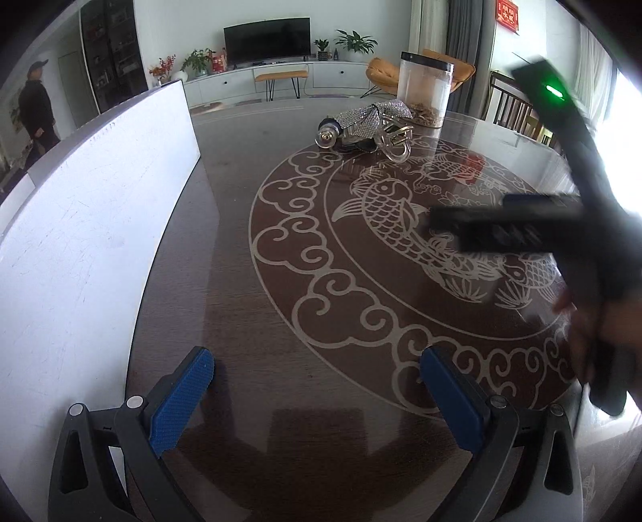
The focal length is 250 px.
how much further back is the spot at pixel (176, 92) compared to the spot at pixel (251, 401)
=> ~2.1 in.
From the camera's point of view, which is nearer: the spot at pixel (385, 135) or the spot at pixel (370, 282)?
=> The spot at pixel (370, 282).
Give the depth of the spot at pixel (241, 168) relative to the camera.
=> ~9.0 in.
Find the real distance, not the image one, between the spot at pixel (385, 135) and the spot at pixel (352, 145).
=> ~1.7 in.
